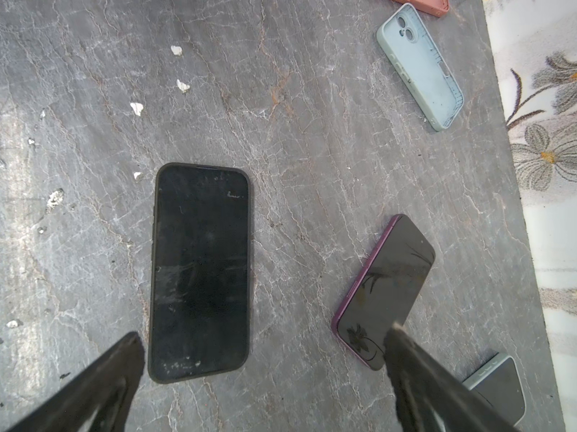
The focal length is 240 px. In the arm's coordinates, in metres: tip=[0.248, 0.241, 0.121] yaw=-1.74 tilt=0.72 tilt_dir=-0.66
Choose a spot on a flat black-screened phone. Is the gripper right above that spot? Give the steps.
Flat black-screened phone: at (200, 269)
Where the gripper would land: (208, 297)
Gap right in the image ≈ -0.006 m
Gap up in the image ≈ 0.020 m
Image right, in the arm's axes = (cos(yaw), sin(yaw)) = (cos(-1.74), sin(-1.74)) = (-0.168, -0.986)
Image up, in the arm's axes = (-sin(yaw), cos(yaw)) = (0.986, -0.168)
Move = gap right × image right + gap up × image up = -0.006 × (-0.168, -0.986) + 0.020 × (0.986, -0.168) = (0.021, 0.003) m
New position = tip + move = (0.248, 0.241) + (0.021, 0.003) = (0.269, 0.244) m
Length of the move = √(0.021² + 0.003²) = 0.021 m
Lined up (within 0.02 m)? 0.021 ≥ 0.02, so no
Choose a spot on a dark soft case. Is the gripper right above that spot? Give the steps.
Dark soft case: at (157, 268)
Where the gripper would land: (208, 297)
Gap right in the image ≈ -0.038 m
Gap up in the image ≈ 0.022 m
Image right, in the arm's axes = (cos(yaw), sin(yaw)) = (cos(-1.74), sin(-1.74)) = (-0.168, -0.986)
Image up, in the arm's axes = (-sin(yaw), cos(yaw)) = (0.986, -0.168)
Move = gap right × image right + gap up × image up = -0.038 × (-0.168, -0.986) + 0.022 × (0.986, -0.168) = (0.028, 0.034) m
New position = tip + move = (0.248, 0.241) + (0.028, 0.034) = (0.276, 0.275) m
Length of the move = √(0.028² + 0.034²) = 0.044 m
Lined up (within 0.02 m)? 0.044 ≥ 0.02, so no
